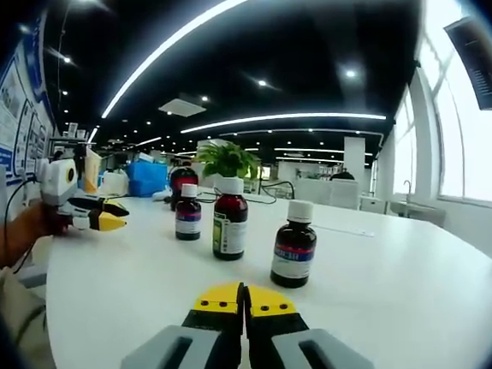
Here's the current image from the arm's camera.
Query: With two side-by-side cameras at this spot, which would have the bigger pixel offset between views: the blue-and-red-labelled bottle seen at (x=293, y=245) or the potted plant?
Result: the blue-and-red-labelled bottle
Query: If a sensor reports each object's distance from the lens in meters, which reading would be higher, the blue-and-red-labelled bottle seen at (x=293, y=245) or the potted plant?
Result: the potted plant
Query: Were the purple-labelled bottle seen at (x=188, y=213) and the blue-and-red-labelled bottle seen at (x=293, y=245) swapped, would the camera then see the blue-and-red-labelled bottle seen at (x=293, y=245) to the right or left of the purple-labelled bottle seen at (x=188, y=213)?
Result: left
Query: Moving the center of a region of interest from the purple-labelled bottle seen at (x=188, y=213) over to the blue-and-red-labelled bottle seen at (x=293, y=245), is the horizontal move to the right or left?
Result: right
